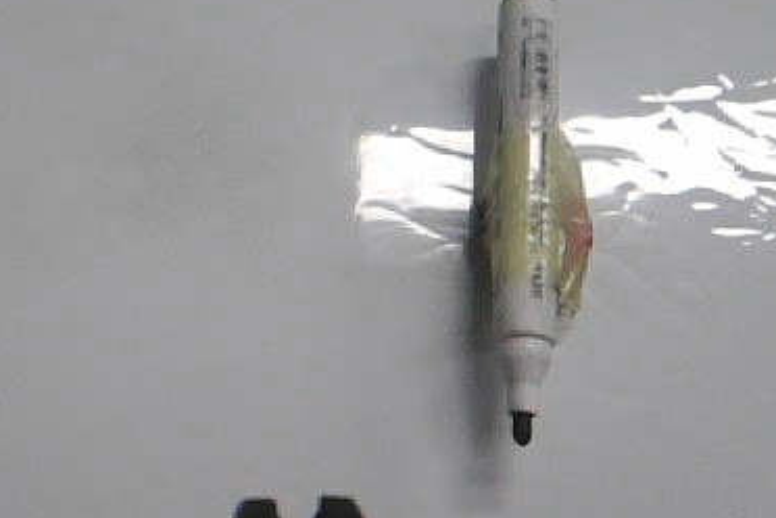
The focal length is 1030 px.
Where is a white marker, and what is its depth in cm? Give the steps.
Location: (537, 218)
Endpoints: (483, 216), (584, 202)
Apparent span = sqrt((584 - 483)**2 + (216 - 202)**2) = 102 px
Physical span ~ 2.7 cm
Distance from the camera = focal length * physical span / apparent span = 1030 * 2.7 / 102 = 27.3 cm
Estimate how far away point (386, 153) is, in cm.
29.5
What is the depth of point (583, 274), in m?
0.27
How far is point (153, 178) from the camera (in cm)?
29.3
